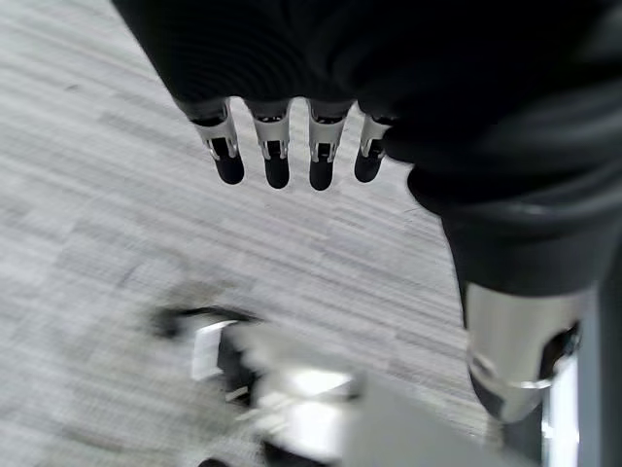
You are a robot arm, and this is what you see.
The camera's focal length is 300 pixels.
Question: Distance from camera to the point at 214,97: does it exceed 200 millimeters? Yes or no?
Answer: no

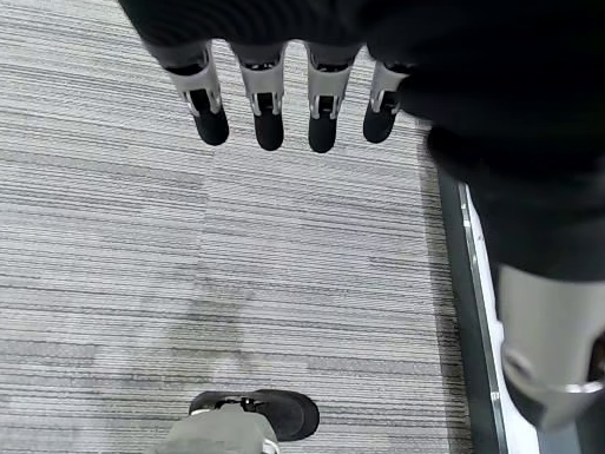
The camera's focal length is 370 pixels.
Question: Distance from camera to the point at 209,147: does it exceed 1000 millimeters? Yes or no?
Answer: no

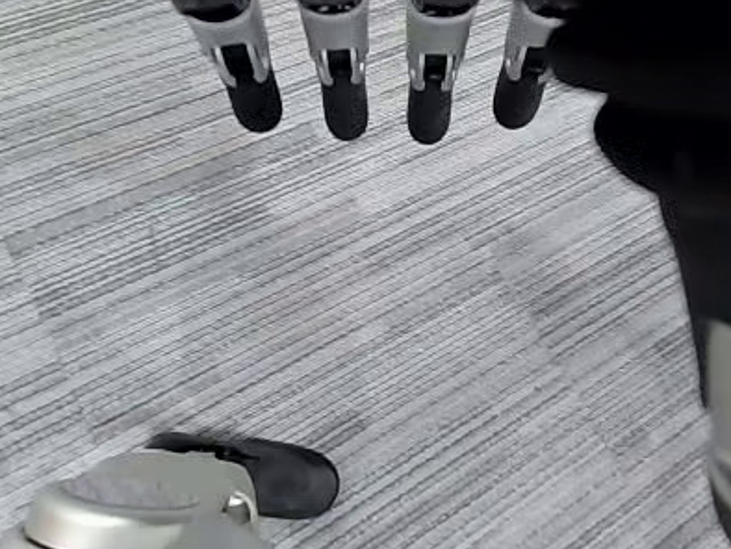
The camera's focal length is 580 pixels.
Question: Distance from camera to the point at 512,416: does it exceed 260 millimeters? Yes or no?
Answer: yes

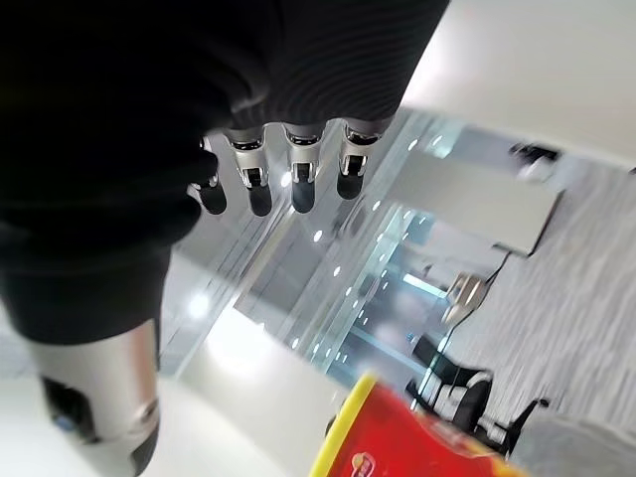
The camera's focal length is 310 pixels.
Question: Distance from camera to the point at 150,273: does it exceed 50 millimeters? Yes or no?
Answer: yes

